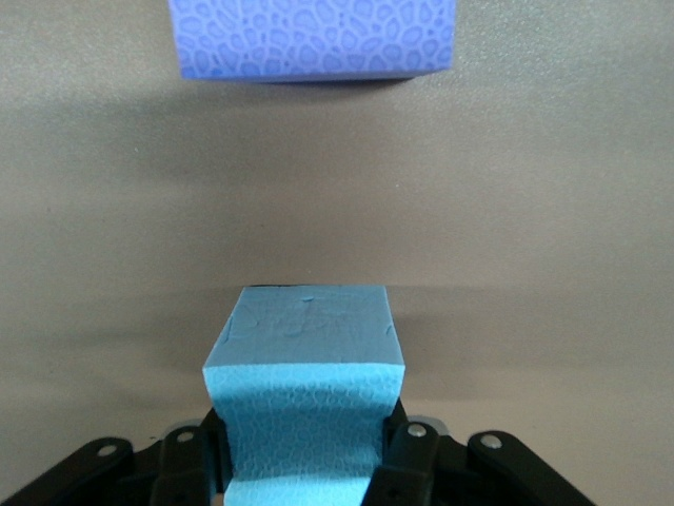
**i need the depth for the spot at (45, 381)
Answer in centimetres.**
18.9cm

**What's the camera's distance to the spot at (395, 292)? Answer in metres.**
0.164m

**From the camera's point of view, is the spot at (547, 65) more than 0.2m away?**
no

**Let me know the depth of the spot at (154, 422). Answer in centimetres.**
19.5cm

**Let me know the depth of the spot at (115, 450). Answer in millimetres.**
108mm

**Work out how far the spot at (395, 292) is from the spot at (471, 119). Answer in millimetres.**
70mm

